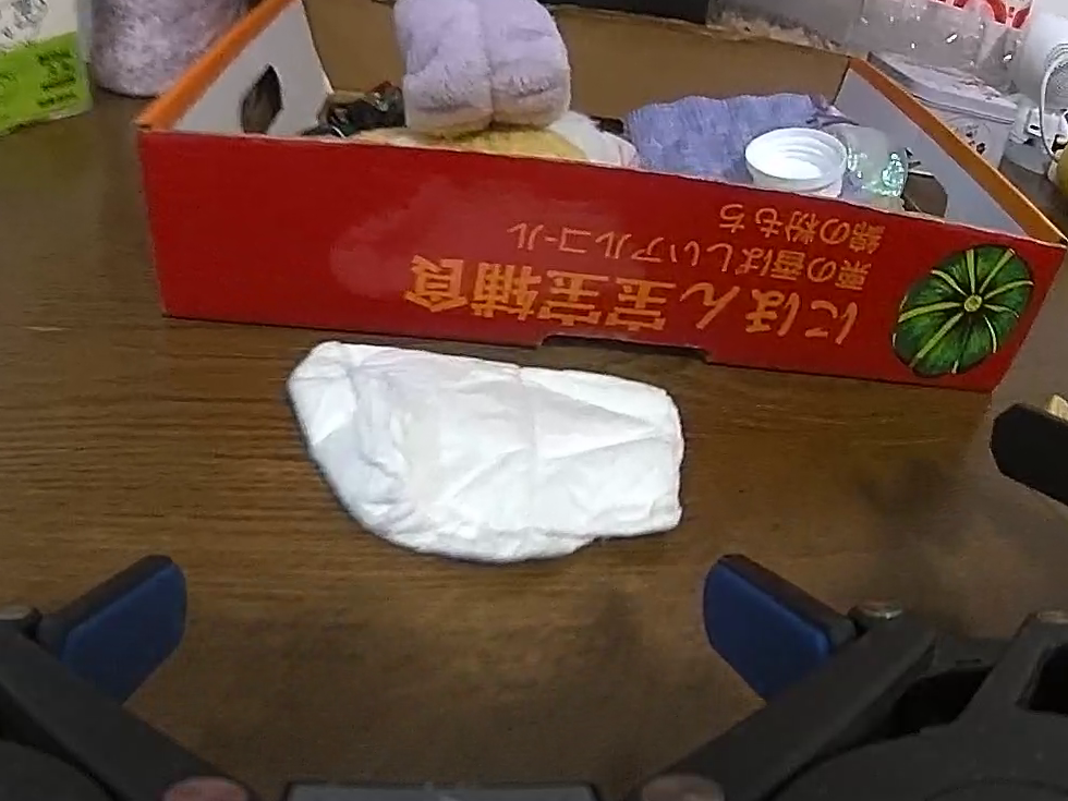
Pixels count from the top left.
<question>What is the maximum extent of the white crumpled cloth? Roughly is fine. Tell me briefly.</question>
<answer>I'd guess 10 cm.</answer>
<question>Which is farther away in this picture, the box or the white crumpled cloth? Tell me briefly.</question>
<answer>That would be the box.</answer>
